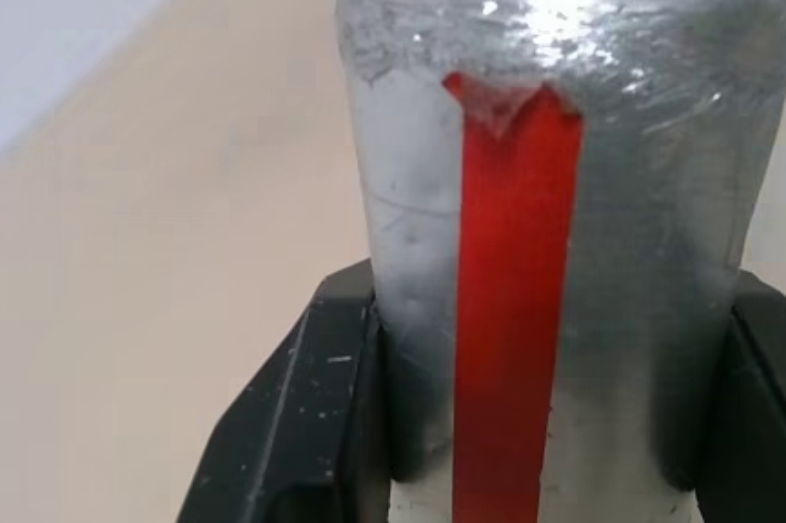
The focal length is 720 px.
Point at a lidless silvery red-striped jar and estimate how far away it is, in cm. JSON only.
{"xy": [563, 13], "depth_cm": 5.7}
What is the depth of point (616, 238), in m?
0.060
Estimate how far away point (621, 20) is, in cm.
5.7
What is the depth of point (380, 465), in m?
0.075
